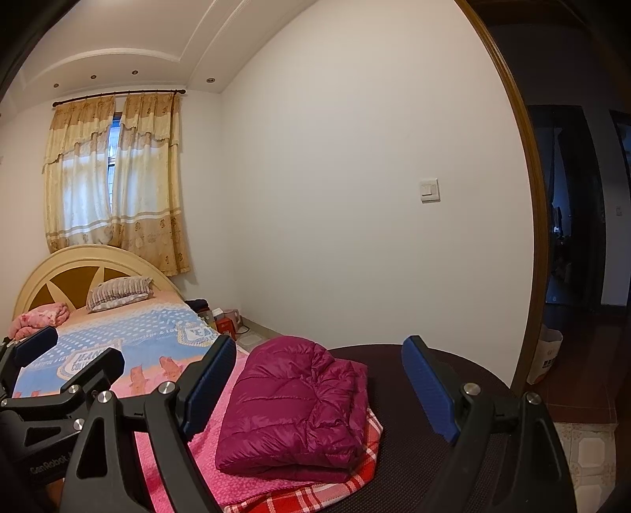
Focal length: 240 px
1. Which one is deeper in the image, the surface at 211,135 or the puffy magenta jacket located at 296,410? Format: JSON
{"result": "surface at 211,135"}
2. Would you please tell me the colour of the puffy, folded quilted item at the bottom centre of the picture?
Deep magenta
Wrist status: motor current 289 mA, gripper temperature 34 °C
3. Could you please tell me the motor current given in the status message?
289 mA
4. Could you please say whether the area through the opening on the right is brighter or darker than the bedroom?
The area through the opening on the right is much darker than the bedroom.
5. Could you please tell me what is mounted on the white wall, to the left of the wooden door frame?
It is a light switch.
